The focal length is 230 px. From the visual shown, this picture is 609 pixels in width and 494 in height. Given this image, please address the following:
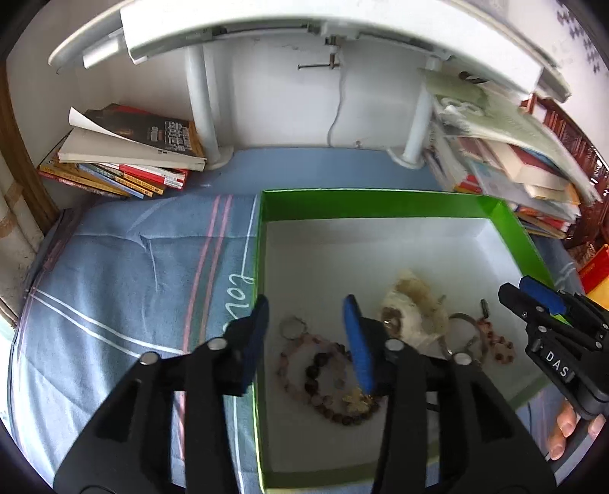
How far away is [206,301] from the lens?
198mm

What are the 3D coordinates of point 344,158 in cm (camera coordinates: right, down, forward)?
(6.9, -14.1, 37.7)

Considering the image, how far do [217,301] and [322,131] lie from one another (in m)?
0.343

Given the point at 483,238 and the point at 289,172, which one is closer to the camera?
the point at 483,238

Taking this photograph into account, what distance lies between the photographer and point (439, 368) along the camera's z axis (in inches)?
2.42

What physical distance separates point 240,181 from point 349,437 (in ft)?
1.076

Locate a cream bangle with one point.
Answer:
(413,308)

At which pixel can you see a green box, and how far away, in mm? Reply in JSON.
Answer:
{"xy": [381, 200], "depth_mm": 197}

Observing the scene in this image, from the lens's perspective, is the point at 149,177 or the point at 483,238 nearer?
the point at 483,238

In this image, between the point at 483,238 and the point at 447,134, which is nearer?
the point at 447,134

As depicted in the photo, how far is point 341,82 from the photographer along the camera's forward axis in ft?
1.061

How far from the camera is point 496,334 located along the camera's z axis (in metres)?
0.162

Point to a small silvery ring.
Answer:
(292, 328)

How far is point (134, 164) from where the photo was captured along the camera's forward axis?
23.5 cm

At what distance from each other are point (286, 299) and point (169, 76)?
398 millimetres

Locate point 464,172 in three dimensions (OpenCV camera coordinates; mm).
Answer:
(214, -92, 251)

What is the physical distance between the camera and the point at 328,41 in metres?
0.245

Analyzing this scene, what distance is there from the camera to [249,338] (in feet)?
0.262

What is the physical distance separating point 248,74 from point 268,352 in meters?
0.387

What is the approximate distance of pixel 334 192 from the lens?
18.8 cm
